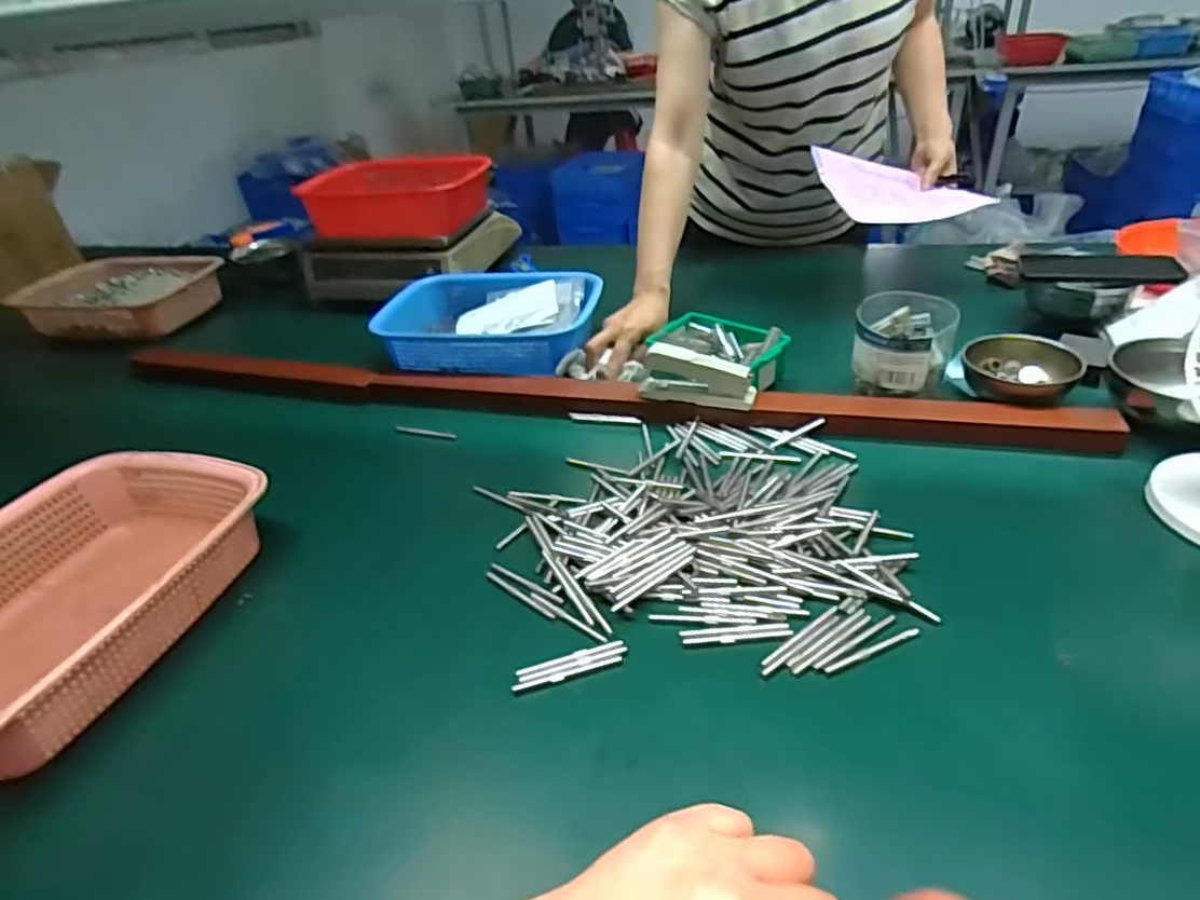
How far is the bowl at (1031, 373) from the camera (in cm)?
71.9
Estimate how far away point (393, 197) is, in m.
1.029
